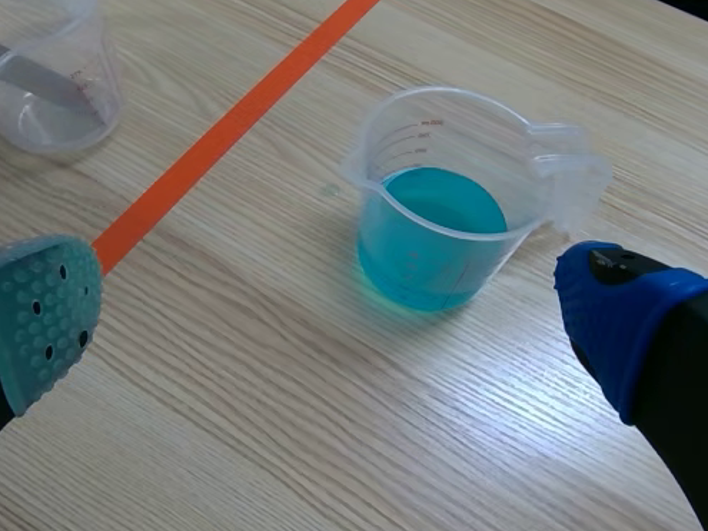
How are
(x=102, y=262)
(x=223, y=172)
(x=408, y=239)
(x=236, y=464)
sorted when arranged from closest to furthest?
(x=408, y=239) < (x=236, y=464) < (x=102, y=262) < (x=223, y=172)

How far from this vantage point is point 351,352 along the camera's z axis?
0.296m

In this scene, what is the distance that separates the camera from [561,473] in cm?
27.4

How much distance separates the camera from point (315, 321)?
0.303 m

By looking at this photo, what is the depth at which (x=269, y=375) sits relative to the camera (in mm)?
288

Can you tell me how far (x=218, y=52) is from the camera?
39.1 centimetres

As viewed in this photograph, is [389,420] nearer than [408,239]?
No

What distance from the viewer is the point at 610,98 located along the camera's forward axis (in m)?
0.395

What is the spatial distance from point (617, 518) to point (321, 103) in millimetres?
296

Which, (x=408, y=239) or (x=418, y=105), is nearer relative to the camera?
(x=408, y=239)

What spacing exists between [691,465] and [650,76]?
0.412 m

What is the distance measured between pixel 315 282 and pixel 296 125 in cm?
11.4

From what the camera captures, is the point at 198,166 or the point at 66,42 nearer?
the point at 66,42

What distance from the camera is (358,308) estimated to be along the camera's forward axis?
308 mm

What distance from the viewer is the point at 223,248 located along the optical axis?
319 millimetres

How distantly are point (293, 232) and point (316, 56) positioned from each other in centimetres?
14.7

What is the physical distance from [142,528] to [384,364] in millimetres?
134

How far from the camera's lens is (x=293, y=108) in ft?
1.218

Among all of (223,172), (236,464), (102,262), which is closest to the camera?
(236,464)

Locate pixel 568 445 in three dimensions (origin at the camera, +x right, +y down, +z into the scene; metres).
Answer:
(0.109, 0.091, 0.280)

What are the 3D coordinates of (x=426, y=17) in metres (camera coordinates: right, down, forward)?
(0.056, -0.191, 0.423)

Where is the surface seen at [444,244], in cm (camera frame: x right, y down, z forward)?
(3.8, -0.9, 23.7)

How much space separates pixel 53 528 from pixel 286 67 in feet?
0.982
